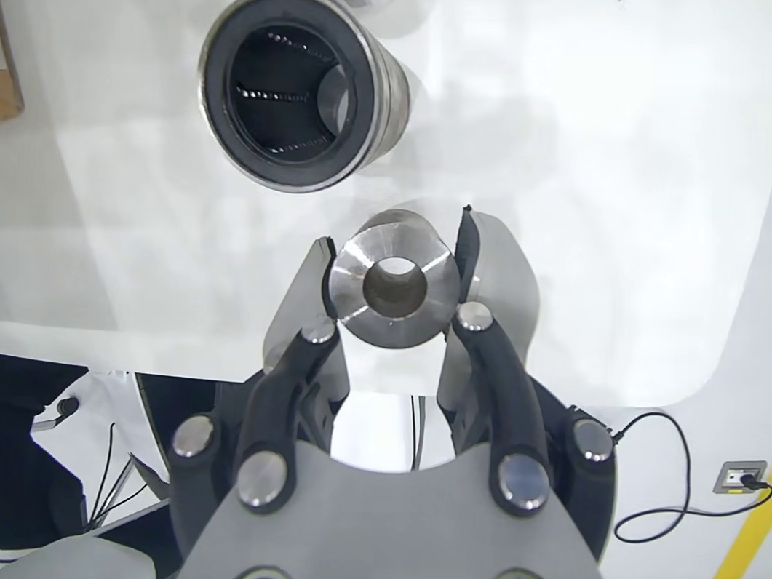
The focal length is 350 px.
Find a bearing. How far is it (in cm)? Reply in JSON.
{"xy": [296, 89], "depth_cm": 13.5}
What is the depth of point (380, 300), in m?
0.105
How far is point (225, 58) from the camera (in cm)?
9.0
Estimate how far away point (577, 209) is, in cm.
15.5
